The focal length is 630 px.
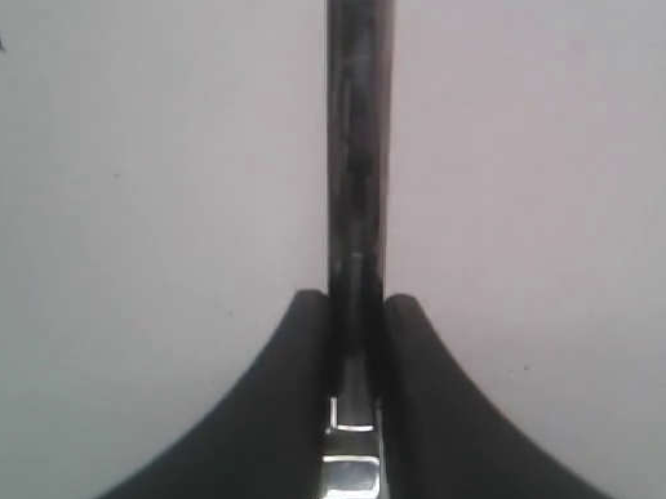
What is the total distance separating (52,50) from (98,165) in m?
0.028

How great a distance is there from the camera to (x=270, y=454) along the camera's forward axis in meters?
0.078

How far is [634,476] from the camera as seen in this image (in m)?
0.178

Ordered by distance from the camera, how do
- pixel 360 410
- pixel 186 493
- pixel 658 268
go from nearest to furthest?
pixel 186 493 < pixel 360 410 < pixel 658 268

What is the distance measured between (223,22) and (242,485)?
0.364 feet

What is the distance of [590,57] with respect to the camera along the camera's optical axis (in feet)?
0.509

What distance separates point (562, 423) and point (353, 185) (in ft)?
0.305

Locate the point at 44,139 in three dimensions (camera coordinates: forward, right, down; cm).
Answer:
(15.1, -6.7, -2.6)

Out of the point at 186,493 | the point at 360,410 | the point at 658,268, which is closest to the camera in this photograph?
the point at 186,493

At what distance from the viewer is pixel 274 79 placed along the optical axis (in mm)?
151

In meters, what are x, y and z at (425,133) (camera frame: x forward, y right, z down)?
(0.156, 0.023, -0.029)

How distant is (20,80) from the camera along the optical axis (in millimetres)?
148

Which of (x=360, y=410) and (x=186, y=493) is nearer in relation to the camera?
(x=186, y=493)

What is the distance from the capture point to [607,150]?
0.525 ft

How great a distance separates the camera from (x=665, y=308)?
0.170m

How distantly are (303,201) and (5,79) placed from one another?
7.4cm

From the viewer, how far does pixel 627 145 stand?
0.525 feet

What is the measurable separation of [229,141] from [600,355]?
11.2cm

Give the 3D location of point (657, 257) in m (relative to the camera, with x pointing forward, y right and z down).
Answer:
(0.167, 0.086, 0.002)

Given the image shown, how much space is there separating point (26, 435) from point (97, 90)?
8.6 cm

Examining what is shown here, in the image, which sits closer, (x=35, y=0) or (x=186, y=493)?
(x=186, y=493)

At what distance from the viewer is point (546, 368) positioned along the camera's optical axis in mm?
170
